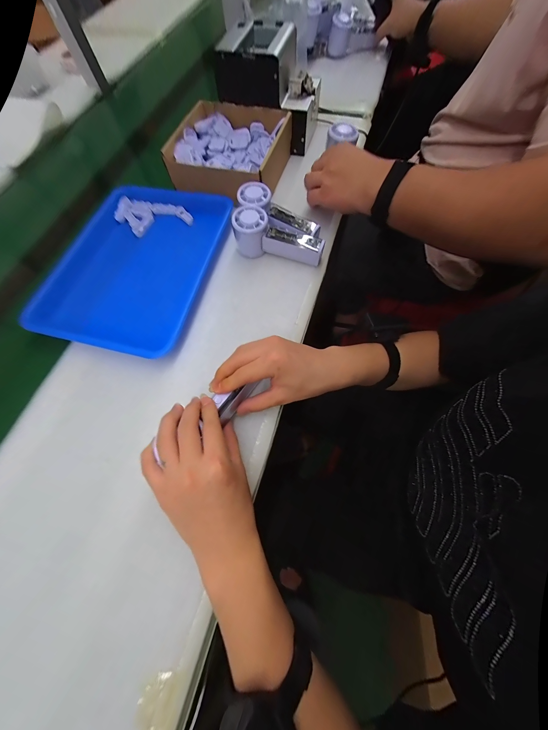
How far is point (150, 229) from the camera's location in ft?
1.514

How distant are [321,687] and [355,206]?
0.568 m

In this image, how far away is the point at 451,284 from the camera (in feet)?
1.635

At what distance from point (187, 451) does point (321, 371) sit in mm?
166

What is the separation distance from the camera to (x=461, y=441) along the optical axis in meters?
0.284

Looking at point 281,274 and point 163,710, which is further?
point 281,274

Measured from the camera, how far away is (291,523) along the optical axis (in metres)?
0.691

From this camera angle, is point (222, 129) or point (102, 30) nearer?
point (222, 129)

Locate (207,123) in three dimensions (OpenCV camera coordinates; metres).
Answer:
(-0.135, -0.495, 0.482)

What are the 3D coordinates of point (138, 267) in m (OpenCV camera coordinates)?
(-0.258, -0.187, 0.449)

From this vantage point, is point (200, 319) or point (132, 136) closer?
point (200, 319)

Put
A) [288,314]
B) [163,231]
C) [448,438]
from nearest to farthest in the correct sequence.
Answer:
[448,438], [288,314], [163,231]

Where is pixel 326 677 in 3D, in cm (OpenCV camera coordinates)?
(5.1, 30.1, 22.7)

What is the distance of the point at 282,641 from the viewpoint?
0.209m

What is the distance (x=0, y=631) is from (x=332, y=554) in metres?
0.658

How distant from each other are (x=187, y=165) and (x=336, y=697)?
0.740 m

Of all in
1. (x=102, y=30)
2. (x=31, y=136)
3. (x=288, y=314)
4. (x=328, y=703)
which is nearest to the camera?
(x=328, y=703)

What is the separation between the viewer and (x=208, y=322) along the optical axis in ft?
1.264

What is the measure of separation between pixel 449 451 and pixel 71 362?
0.527 metres

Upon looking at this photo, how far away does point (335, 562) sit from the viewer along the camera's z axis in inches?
25.25

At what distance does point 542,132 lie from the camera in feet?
0.784

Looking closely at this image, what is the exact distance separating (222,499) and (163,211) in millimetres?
527

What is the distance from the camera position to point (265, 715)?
173mm
